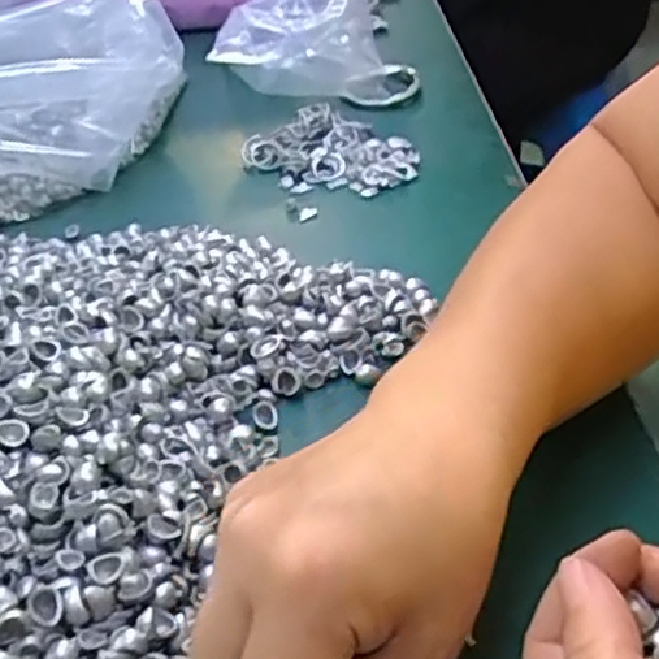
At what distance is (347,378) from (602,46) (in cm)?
92.0

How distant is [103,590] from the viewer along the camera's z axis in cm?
27.2

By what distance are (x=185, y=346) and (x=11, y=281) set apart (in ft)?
0.303

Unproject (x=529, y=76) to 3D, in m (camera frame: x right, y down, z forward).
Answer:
(0.265, -0.335, 1.111)

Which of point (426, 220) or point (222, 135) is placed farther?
point (222, 135)

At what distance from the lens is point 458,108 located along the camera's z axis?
0.577 meters

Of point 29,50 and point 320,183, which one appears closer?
point 320,183

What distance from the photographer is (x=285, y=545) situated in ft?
0.703

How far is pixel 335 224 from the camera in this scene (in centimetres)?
48.6

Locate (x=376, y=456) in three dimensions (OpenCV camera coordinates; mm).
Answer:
(13, 36, 242)

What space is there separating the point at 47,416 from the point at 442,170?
302mm

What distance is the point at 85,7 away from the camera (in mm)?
583

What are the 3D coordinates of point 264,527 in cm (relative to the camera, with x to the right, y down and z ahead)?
(-1.7, 5.1, 22.2)

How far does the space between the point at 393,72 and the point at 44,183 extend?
26.2cm

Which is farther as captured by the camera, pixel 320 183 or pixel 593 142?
pixel 320 183

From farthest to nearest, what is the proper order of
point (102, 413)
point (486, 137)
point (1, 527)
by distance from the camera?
1. point (486, 137)
2. point (102, 413)
3. point (1, 527)

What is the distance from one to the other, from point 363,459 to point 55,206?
13.81 inches

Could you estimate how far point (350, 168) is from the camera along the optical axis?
522mm

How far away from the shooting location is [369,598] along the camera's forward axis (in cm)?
21.2

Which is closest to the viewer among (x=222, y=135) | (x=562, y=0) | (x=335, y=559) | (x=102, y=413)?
(x=335, y=559)

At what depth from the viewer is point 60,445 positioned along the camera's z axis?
0.310 metres

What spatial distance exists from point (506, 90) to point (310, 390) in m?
0.845

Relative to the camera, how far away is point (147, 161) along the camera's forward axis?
0.560 metres
